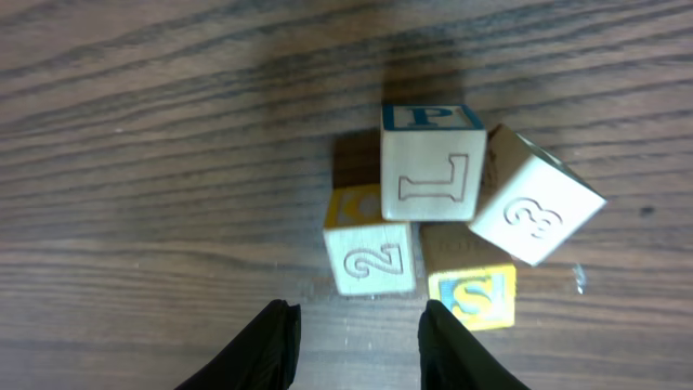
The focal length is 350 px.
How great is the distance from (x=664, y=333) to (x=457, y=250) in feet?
0.415

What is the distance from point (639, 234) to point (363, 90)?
0.129 meters

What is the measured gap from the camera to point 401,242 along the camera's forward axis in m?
0.119

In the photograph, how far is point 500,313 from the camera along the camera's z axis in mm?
128

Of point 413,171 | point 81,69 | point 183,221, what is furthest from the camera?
point 183,221

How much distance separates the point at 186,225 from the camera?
0.524ft

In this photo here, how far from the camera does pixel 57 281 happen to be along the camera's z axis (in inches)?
7.26

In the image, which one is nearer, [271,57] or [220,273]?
[271,57]

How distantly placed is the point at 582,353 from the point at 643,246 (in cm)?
6.9

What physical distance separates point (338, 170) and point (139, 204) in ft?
0.301

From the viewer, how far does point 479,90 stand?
12.2 centimetres

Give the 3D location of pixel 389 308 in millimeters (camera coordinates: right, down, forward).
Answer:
(21, 56, 175)

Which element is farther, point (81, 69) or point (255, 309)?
point (255, 309)

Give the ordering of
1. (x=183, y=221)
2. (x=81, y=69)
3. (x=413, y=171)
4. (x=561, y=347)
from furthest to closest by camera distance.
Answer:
(x=561, y=347) > (x=183, y=221) > (x=81, y=69) > (x=413, y=171)

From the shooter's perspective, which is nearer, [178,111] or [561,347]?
[178,111]

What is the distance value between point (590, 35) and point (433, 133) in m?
0.064

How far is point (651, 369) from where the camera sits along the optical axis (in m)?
0.183

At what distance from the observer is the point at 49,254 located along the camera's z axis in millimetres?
175

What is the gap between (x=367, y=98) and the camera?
0.126 meters

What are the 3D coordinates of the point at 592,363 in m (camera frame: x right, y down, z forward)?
(0.129, 0.089, 0.183)

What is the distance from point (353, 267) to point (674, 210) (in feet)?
0.425

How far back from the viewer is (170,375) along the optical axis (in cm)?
21.7

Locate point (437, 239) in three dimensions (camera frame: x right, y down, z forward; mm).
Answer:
(36, 18, 142)
